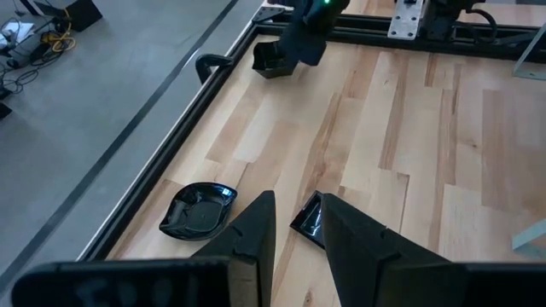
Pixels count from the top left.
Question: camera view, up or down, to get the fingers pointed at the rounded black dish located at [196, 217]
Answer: Down

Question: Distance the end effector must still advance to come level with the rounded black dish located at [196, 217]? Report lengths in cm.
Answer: 23 cm

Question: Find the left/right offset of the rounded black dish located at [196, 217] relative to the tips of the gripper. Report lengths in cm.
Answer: Left: 12 cm

